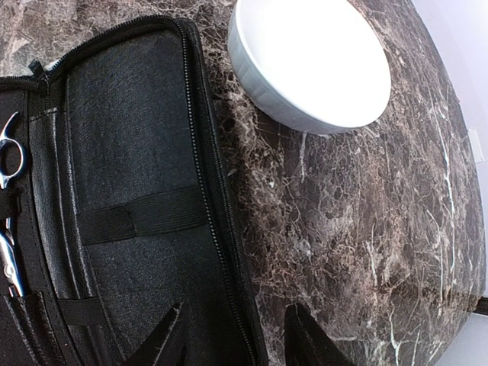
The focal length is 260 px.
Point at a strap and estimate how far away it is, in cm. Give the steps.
Location: (177, 210)
Opposite edges: (138, 198), (145, 236)
Span in the image = √((145 - 138)² + (236 - 198)²) = 39 px
Real span ≈ 2.0 cm
Distance from the camera = focal length · real span / span in the image = 260 · 2.0 / 39 = 13.3 cm
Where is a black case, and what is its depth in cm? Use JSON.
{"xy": [133, 266], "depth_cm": 13.0}
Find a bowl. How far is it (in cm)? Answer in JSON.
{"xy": [309, 60], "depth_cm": 13.0}
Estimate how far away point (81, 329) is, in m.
0.12
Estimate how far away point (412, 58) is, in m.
0.29
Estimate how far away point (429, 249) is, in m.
0.25
